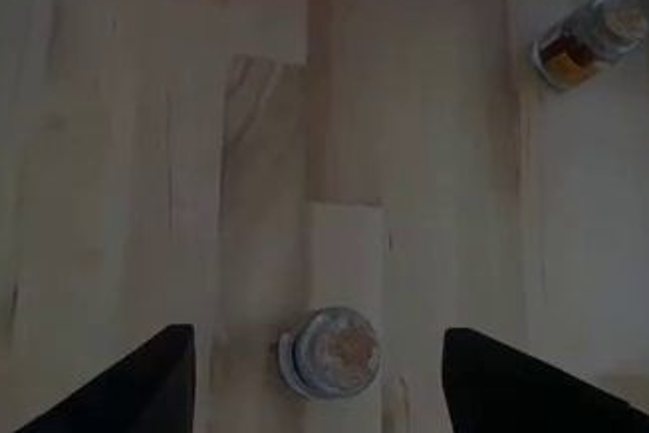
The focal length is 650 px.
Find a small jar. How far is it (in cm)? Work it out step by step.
Location: (590, 40)
Opposite edges: (572, 12), (608, 67)
Apparent size = √((608 − 572)² + (67 − 12)²) = 66 px
Actual size ≈ 3.9 cm
Depth = focal length × actual size / apparent size = 650 × 3.9 / 66 = 38.4 cm
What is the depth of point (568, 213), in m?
0.398
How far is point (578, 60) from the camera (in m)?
0.386
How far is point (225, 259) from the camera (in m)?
0.328
